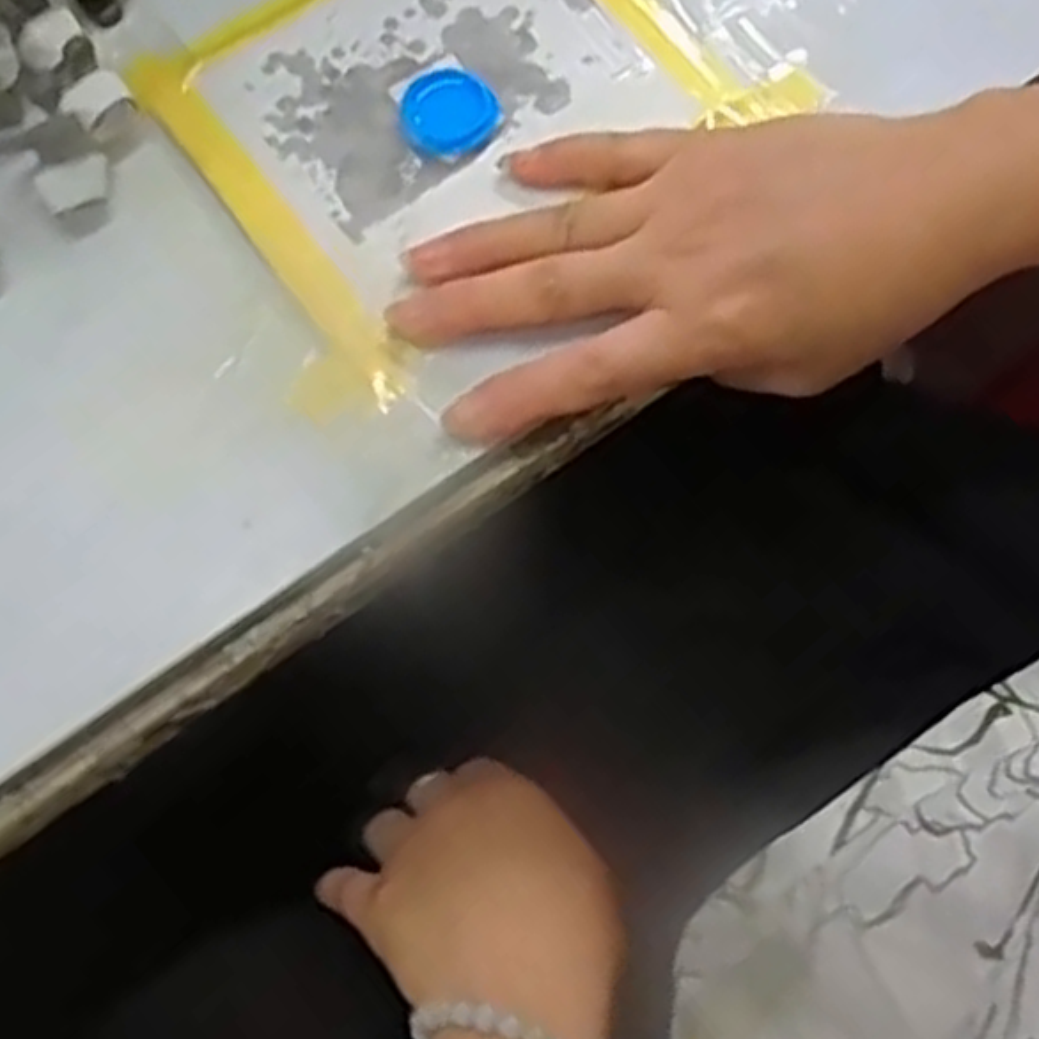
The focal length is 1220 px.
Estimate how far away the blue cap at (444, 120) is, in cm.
37.3
